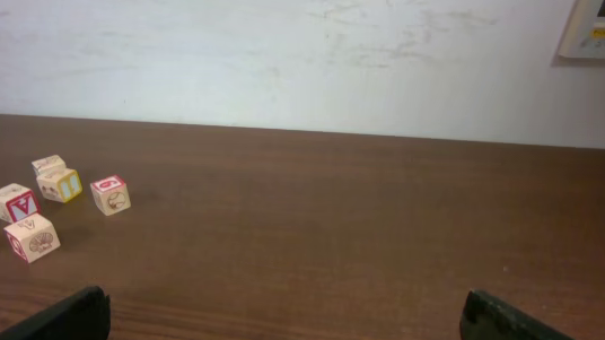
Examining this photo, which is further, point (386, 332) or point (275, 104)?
point (275, 104)

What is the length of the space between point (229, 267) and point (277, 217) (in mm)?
90

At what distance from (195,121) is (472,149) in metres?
0.461

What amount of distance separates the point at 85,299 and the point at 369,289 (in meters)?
0.276

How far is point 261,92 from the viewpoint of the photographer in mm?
604

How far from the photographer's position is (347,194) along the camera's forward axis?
0.460 metres

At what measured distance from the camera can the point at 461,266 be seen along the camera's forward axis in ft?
1.172

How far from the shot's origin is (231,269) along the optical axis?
336 mm

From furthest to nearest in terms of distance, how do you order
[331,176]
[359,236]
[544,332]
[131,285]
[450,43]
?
[450,43] → [331,176] → [359,236] → [131,285] → [544,332]

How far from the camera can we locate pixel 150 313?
0.945ft

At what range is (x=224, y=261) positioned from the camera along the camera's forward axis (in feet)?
1.132

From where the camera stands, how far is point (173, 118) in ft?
2.089

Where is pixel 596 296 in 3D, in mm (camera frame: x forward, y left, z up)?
(332, -258, -111)

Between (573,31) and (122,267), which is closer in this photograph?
(122,267)

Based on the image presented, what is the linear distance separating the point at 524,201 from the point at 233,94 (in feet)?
1.471

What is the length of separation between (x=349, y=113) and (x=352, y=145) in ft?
0.199

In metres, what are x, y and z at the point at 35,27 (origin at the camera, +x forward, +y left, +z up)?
(0.574, 0.438, 0.233)

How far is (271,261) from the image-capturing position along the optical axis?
34.9 cm

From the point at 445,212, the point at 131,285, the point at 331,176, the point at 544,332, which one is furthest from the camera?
the point at 331,176

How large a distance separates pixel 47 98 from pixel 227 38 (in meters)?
0.357

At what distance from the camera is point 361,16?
0.539m

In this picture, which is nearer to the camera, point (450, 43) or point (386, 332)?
point (386, 332)

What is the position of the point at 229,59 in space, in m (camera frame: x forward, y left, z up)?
(0.581, 0.117, 0.177)
